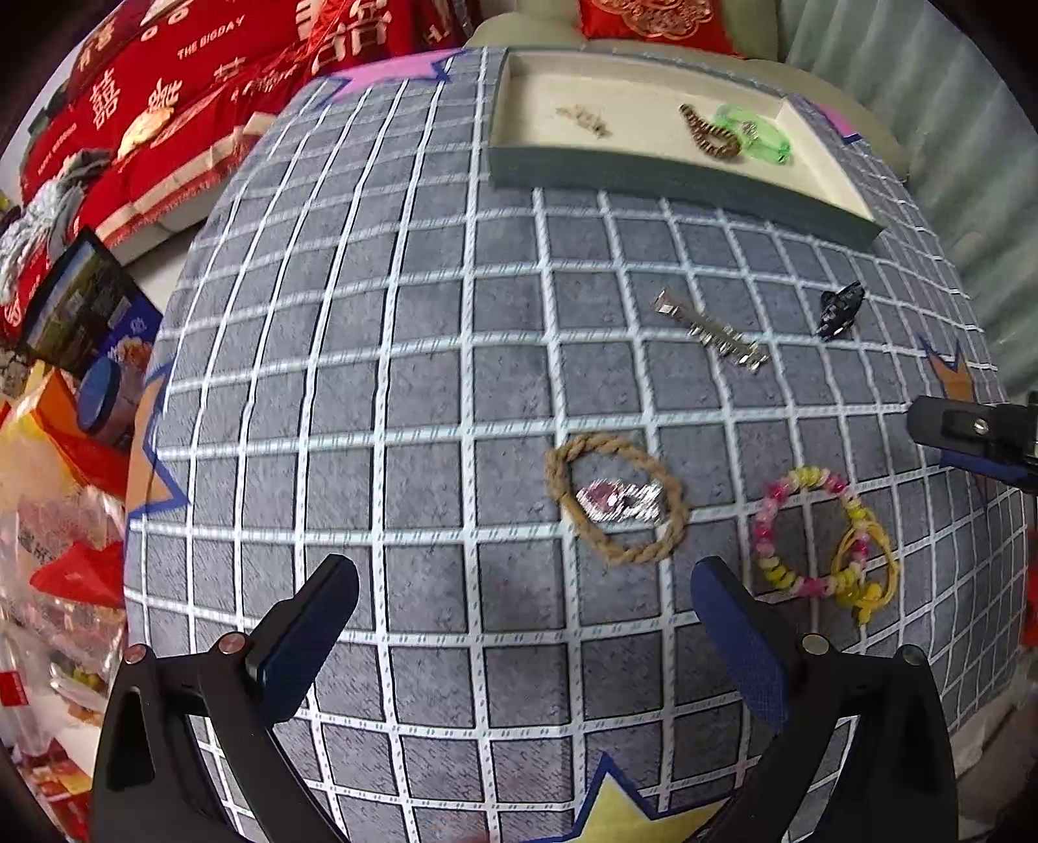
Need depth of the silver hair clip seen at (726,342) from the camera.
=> About 17.7 centimeters.
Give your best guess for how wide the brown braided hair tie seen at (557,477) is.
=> About 4.4 centimeters.
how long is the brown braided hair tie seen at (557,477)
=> About 6.2 centimeters.
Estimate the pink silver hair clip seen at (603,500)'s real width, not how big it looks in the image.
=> About 1.7 centimeters.
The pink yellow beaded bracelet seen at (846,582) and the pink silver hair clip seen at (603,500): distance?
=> About 12.9 centimeters.
